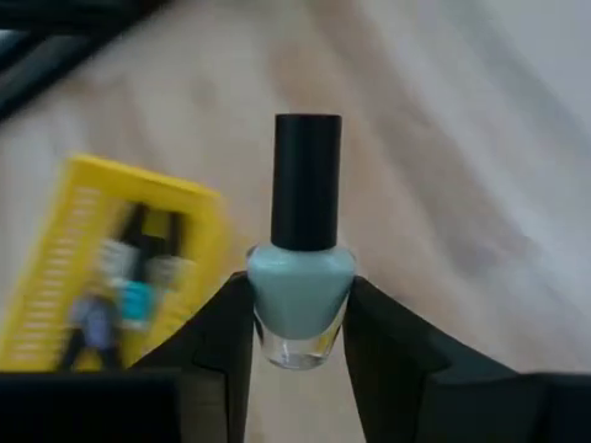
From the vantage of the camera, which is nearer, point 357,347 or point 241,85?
point 357,347

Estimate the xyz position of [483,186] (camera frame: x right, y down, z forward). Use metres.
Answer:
(0.097, -0.018, 0.217)

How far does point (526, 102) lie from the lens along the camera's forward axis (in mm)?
220

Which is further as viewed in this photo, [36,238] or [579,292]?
[36,238]

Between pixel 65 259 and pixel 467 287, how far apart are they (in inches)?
9.09

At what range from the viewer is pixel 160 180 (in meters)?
0.21

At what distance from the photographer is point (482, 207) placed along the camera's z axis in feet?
0.70

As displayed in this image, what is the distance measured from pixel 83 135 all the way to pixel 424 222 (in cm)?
27.0

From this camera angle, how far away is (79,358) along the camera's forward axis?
0.24m

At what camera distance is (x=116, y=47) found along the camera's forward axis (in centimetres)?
32.5

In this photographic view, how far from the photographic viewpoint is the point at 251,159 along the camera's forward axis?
10.29 inches

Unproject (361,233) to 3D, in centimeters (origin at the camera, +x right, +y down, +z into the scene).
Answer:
(3.7, 0.7, 23.0)

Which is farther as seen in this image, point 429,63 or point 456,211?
point 429,63

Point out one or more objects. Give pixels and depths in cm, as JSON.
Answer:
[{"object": "pale teal nail polish bottle", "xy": [297, 295], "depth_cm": 9.3}, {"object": "black cap", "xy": [307, 179], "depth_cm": 9.0}]

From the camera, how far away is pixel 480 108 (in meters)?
0.23

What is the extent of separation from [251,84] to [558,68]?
17.6 centimetres

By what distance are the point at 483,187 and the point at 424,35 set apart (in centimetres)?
10.0

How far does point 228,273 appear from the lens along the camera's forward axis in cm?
24.6
